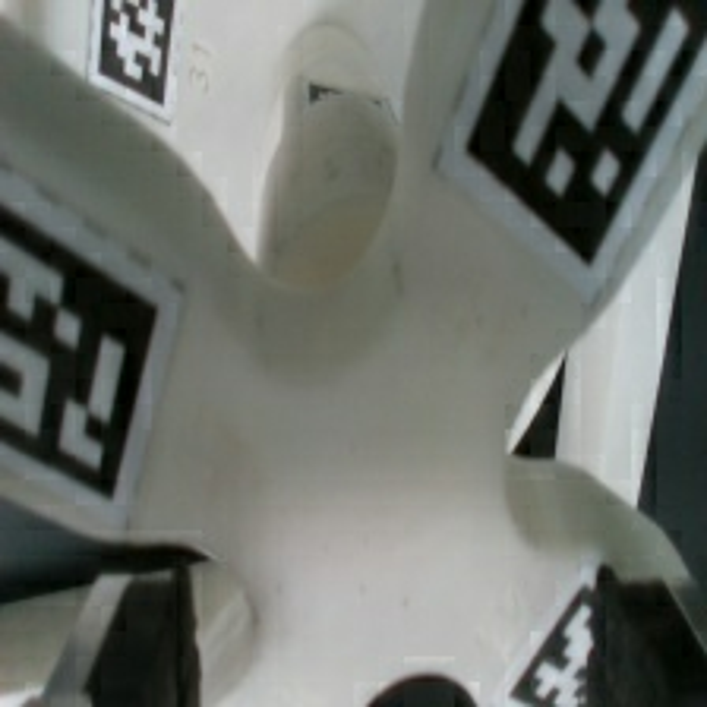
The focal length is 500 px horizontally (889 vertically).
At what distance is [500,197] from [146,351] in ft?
0.135

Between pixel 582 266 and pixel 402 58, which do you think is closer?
pixel 582 266

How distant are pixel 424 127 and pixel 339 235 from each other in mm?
29

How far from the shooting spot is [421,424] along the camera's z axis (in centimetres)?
6.7

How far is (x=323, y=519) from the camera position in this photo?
0.070m

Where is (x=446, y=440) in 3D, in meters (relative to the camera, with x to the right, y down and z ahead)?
(0.012, 0.007, 0.069)

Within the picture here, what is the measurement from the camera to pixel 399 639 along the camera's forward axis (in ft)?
0.264

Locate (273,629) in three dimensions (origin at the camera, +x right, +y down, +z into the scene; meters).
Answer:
(-0.013, 0.024, 0.076)

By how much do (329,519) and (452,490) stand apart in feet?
0.059

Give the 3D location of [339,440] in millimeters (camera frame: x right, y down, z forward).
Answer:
(-3, 7, 65)

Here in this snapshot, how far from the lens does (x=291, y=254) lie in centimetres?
8.5

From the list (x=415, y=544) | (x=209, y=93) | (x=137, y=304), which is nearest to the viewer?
(x=137, y=304)

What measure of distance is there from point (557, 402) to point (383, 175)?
0.517 ft

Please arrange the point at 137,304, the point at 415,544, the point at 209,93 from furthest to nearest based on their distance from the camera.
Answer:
1. the point at 209,93
2. the point at 415,544
3. the point at 137,304

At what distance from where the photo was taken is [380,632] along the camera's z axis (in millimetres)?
79

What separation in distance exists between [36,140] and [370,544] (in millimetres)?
49

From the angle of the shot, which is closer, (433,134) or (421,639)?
(433,134)

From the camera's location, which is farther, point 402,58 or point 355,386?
point 402,58

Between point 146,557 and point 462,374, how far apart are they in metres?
0.177

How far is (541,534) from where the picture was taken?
0.082m

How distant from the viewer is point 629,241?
63mm

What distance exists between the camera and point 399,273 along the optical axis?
6.2 cm

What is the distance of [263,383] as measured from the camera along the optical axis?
61mm
